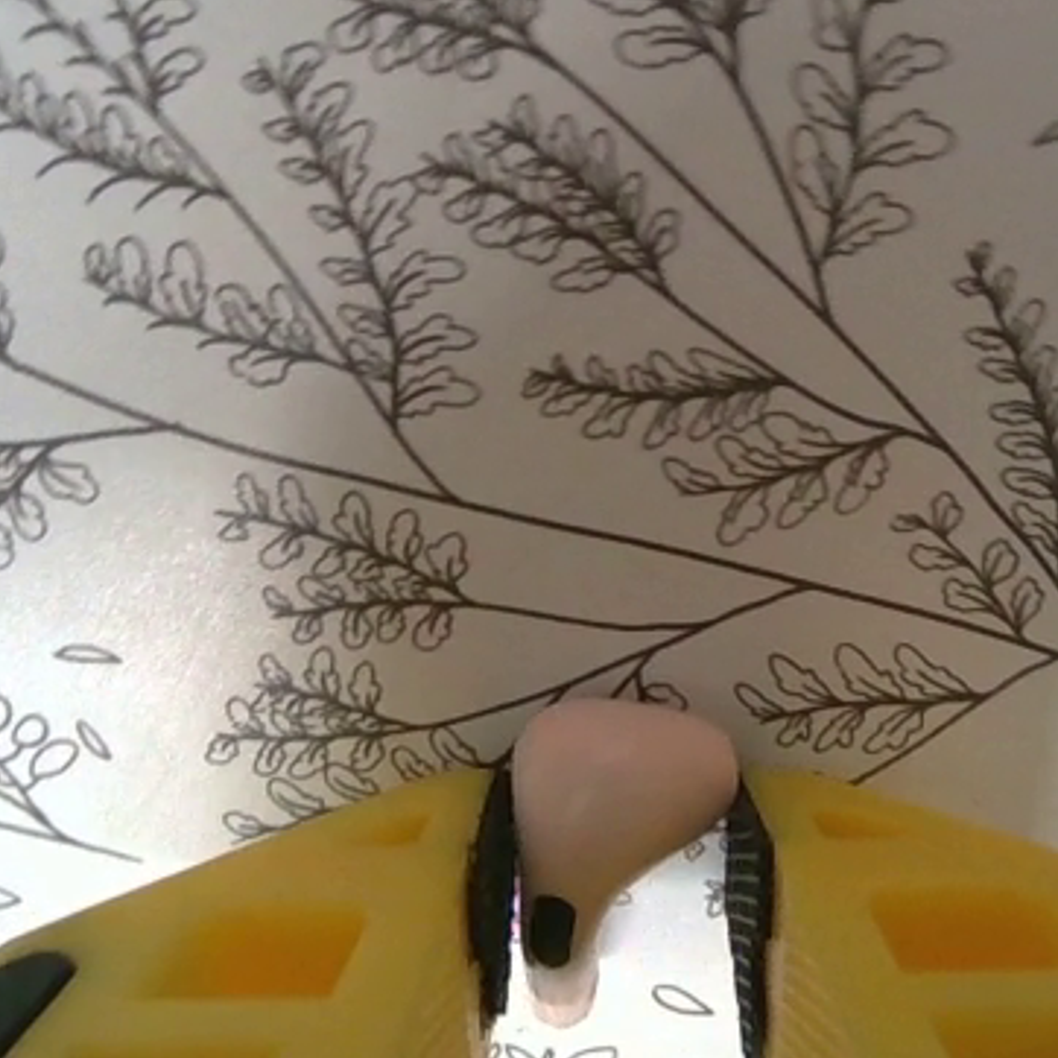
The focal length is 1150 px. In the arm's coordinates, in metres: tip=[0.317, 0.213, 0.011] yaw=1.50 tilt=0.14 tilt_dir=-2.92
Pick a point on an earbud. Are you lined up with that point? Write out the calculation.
Earbud: pixel (612, 790)
Where the gripper would land: (619, 819)
Gap right in the image ≈ 0.000 m
Gap up in the image ≈ 0.008 m
Image right, in the arm's axes = (cos(yaw), sin(yaw)) = (cos(1.50), sin(1.50)) = (0.071, 0.997)
Image up, in the arm's axes = (-sin(yaw), cos(yaw)) = (-0.997, 0.071)
Move = gap right × image right + gap up × image up = 0.000 × (0.071, 0.997) + 0.008 × (-0.997, 0.071) = (-0.008, 0.001) m
New position = tip + move = (0.317, 0.213) + (-0.008, 0.001) = (0.309, 0.214) m
Length of the move = √((-0.008)² + 0.001²) = 0.008 m
Lined up (within 0.02 m)? 0.008 < 0.02, so yes
